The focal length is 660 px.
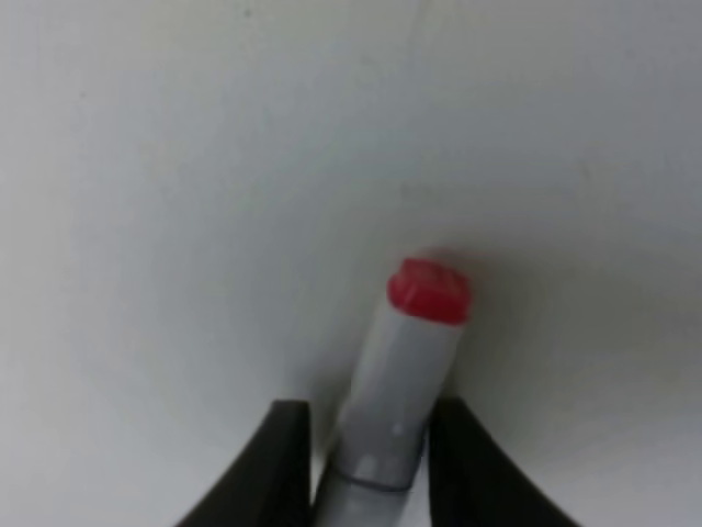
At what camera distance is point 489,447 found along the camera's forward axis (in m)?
0.090

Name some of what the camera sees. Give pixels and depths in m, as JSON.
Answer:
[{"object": "marker", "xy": [411, 363], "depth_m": 0.098}]

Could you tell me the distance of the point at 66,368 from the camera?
12.4 centimetres

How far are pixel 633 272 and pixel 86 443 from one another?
89mm

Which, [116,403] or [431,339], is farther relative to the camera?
[116,403]

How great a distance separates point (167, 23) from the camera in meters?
0.102

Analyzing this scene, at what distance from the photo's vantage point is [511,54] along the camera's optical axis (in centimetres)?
9.9

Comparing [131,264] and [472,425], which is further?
[131,264]

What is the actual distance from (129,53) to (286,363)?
0.190 ft

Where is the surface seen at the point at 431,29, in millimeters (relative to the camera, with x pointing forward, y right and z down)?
(99, 12, -35)

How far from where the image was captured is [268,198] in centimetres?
11.0

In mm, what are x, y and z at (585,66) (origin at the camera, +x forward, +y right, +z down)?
(99, 35, -30)

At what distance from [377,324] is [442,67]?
40mm

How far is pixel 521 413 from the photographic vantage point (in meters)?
0.119

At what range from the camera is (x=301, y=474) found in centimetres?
9.8

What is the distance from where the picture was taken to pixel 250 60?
0.102 meters
